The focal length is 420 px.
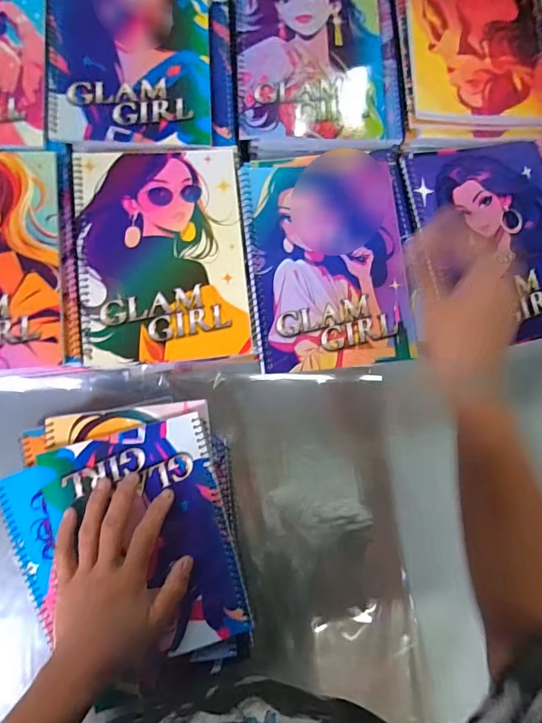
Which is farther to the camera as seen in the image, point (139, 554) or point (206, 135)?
point (206, 135)

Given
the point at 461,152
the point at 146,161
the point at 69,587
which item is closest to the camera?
the point at 69,587

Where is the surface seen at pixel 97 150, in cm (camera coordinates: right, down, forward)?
(-16.2, -19.6, 39.7)

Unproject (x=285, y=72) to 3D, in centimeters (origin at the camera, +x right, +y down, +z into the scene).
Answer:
(1.3, -28.3, 42.6)

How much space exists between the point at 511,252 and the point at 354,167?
0.177 m

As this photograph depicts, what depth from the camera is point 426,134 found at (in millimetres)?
440

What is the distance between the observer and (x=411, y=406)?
459 mm

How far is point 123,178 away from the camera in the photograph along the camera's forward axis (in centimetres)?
39.1

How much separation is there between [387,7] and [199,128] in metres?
0.242

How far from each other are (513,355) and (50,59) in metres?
0.567

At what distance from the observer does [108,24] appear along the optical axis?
1.345 feet

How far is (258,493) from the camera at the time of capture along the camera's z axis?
0.439 metres

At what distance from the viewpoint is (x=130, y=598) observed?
329mm

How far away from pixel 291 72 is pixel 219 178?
135mm

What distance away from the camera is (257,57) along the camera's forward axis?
42.5 centimetres

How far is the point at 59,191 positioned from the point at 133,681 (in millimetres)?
444

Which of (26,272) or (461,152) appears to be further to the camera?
(461,152)

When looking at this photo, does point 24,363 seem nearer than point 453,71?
Yes

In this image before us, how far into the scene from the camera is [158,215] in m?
0.391

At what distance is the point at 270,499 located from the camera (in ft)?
1.434

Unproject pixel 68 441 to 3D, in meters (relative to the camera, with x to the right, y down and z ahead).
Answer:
(-0.185, 0.074, 0.380)

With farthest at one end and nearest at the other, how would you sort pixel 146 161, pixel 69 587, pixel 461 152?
pixel 461 152 > pixel 146 161 > pixel 69 587

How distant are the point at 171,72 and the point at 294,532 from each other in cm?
46.7
